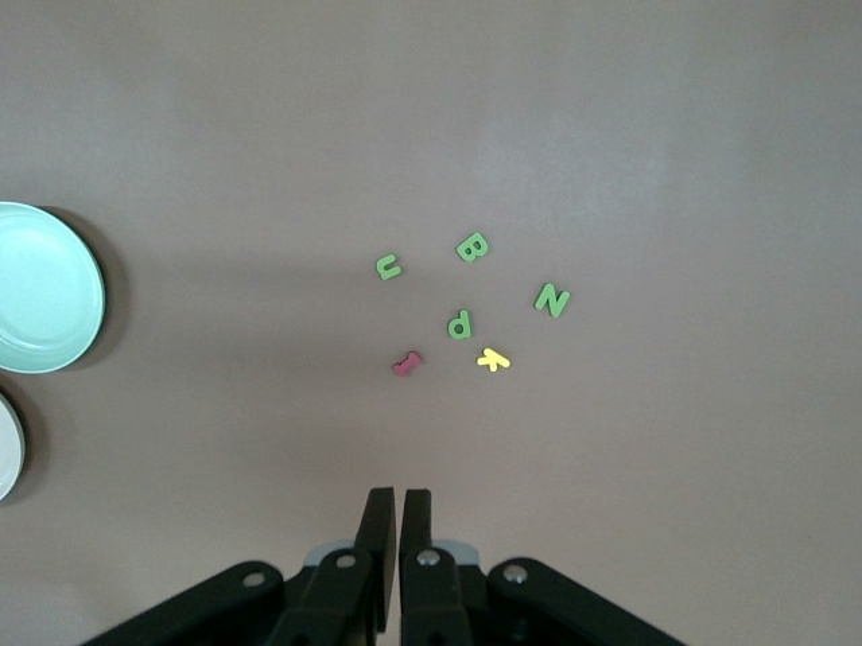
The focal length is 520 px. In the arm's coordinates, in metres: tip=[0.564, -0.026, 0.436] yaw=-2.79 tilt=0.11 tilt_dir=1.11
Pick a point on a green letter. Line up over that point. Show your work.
Green letter: pixel (555, 302)
Where the gripper would land: (450, 308)
Gap right in the picture ≈ 0.113 m
Gap up in the picture ≈ 0.007 m
Picture right, in the arm's axes = (cos(yaw), sin(yaw)) = (cos(-2.79), sin(-2.79)) = (-0.939, -0.344)
Picture up, in the arm's axes = (-sin(yaw), cos(yaw)) = (0.344, -0.939)
Move = gap right × picture right + gap up × picture up = 0.113 × (-0.939, -0.344) + 0.007 × (0.344, -0.939) = (-0.104, -0.045) m
New position = tip + move = (0.564, -0.026) + (-0.104, -0.045) = (0.460, -0.071) m
Distance to move = √((-0.104)² + (-0.045)²) = 0.113 m
Lined up already (within 0.02 m)? 0.113 ≥ 0.02, so no
